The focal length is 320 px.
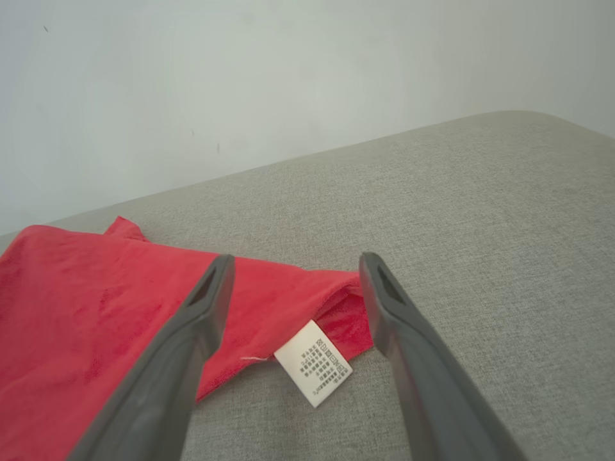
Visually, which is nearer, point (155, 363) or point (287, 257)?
point (155, 363)

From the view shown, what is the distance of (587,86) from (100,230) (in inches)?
31.00

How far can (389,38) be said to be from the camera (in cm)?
50.9

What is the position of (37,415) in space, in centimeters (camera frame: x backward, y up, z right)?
(-16.3, -10.5, -15.4)

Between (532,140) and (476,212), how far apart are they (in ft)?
0.517

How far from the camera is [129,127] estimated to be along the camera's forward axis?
1.851ft

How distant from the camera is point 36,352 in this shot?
19.1cm

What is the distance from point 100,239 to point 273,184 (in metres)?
0.176

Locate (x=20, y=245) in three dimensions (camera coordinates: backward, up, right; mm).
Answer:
(-222, -11, -210)

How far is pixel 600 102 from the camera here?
55.5cm

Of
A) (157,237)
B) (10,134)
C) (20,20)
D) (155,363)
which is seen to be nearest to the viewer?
(155,363)

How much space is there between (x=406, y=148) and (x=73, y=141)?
23.02 inches

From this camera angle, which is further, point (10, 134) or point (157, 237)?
point (10, 134)

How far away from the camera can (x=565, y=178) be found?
0.810 feet

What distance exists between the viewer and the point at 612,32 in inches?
19.74

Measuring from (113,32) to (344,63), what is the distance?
365 mm

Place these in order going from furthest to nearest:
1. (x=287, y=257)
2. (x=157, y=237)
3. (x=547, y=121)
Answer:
(x=547, y=121)
(x=157, y=237)
(x=287, y=257)

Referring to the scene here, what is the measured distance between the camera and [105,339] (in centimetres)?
18.8

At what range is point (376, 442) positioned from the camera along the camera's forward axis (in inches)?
5.05

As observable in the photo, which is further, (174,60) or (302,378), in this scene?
(174,60)

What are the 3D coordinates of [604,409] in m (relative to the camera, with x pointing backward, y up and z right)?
(-0.115, -0.072, 0.121)

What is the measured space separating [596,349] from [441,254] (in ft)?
0.298

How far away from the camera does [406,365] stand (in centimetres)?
6.9
